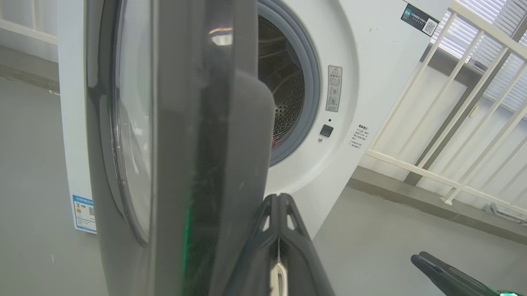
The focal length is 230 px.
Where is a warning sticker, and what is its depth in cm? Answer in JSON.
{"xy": [81, 203], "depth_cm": 51.3}
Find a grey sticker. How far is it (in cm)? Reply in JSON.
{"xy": [335, 70], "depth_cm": 39.9}
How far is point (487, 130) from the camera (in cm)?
124.2
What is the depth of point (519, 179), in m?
1.363
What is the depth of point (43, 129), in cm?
84.2
